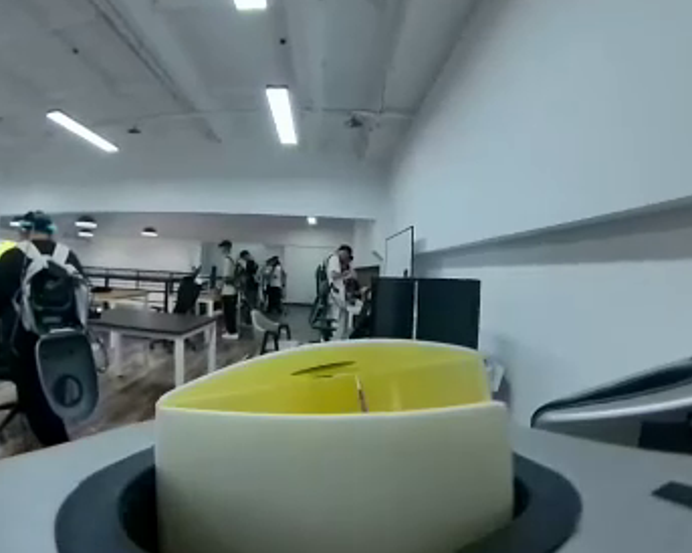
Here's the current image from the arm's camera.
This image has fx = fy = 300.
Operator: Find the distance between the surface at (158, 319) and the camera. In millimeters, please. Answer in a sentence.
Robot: The range from the camera to the surface at (158, 319) is 2412 mm.
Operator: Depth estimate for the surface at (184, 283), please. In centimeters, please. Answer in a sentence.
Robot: The surface at (184, 283) appears at a camera distance of 388.9 cm.
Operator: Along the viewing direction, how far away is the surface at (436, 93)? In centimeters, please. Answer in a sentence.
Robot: The distance from the camera to the surface at (436, 93) is 254.4 cm.
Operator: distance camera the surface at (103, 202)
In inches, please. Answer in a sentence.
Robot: Relative to the camera, the surface at (103, 202) sits at a depth of 172.6 in.
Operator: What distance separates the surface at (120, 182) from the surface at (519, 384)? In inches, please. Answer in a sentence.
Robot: The surface at (120, 182) and the surface at (519, 384) sit about 241.2 in from each other.
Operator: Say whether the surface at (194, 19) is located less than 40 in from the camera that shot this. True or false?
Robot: false
